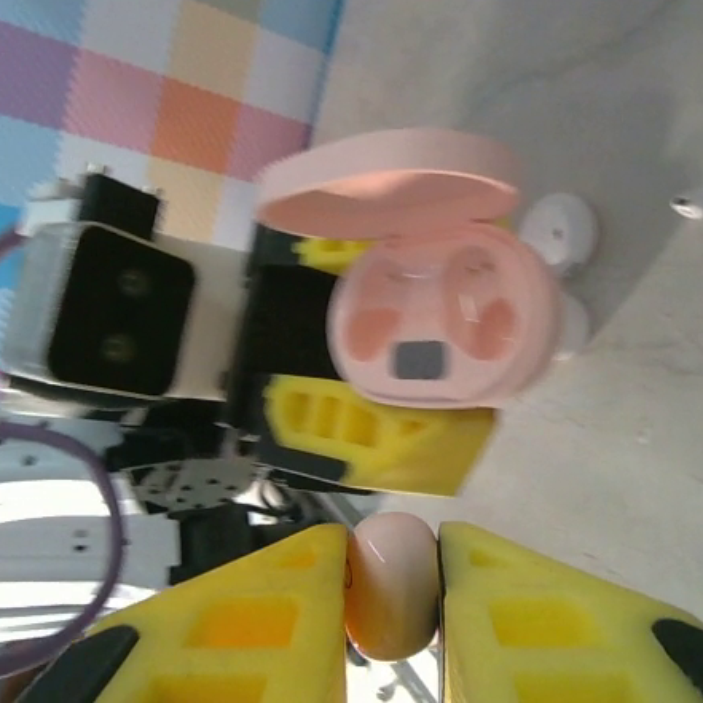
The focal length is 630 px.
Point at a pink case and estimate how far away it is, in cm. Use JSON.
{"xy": [445, 316], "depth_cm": 13.6}
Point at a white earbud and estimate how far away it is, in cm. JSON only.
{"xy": [694, 204], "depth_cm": 29.0}
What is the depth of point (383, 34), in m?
0.607
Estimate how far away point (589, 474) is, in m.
0.333
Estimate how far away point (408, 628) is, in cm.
8.3
